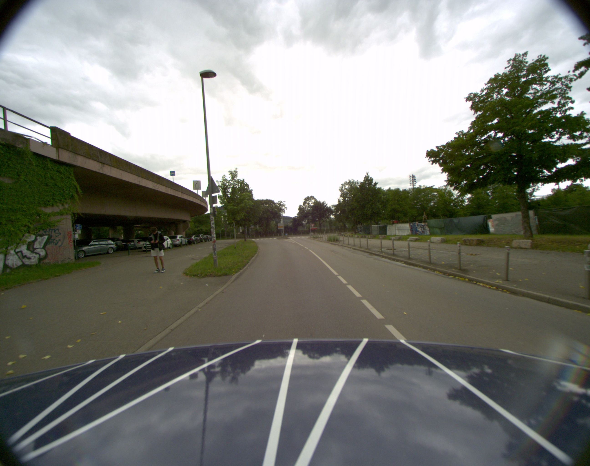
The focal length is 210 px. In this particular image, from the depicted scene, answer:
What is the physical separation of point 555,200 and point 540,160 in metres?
77.1

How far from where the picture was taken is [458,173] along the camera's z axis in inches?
457

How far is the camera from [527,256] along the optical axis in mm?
9114

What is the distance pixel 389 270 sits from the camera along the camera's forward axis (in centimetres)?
827

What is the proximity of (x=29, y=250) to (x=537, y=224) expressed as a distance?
29339 millimetres

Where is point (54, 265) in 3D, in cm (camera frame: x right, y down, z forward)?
(-1206, 151, 1033)

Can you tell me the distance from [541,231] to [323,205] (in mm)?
57826

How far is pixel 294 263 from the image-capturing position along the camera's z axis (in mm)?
11037

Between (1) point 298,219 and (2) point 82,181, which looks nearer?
(2) point 82,181

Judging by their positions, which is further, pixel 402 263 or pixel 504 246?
pixel 504 246

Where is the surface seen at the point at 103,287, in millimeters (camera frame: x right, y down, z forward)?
(-6259, 1709, 6723)

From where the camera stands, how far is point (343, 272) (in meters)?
8.30

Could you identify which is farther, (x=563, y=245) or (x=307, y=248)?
(x=307, y=248)

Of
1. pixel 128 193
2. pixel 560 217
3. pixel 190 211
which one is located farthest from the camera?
pixel 190 211

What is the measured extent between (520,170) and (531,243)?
13.9 ft

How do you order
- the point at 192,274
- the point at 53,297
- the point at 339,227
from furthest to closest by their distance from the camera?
1. the point at 339,227
2. the point at 192,274
3. the point at 53,297

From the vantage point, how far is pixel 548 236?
39.1 feet

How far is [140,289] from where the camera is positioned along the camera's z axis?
21.6 ft

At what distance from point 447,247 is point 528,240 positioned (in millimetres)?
3644

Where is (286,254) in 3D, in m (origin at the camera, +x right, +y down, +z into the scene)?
(-0.71, 1.42, 15.55)

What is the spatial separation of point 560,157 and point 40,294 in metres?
20.6

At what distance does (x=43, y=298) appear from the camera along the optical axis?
570cm

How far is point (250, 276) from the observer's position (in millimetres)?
8261
